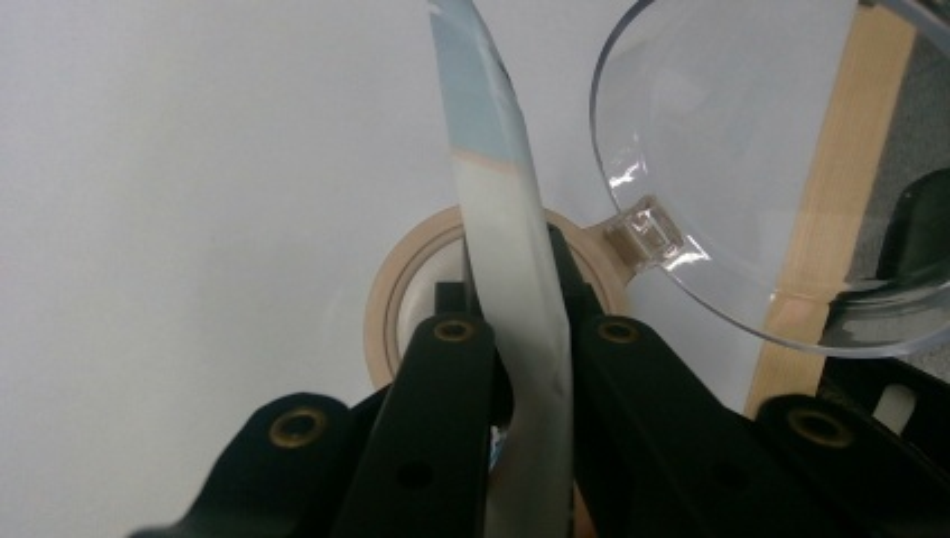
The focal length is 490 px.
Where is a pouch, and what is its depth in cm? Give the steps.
Pixel: (505, 211)
Edge pixels: (472, 271), (554, 262)
Span in pixels = √((554 - 472)² + (271 - 262)²) = 82 px
Physical span ≈ 1.6 cm
Depth = focal length · physical span / span in pixels = 490 · 1.6 / 82 = 9.6 cm
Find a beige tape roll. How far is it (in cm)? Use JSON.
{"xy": [386, 312], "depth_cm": 14.2}
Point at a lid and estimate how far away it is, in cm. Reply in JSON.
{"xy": [727, 144], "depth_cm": 20.6}
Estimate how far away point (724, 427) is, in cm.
5.8
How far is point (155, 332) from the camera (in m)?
0.232
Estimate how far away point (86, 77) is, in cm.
24.5
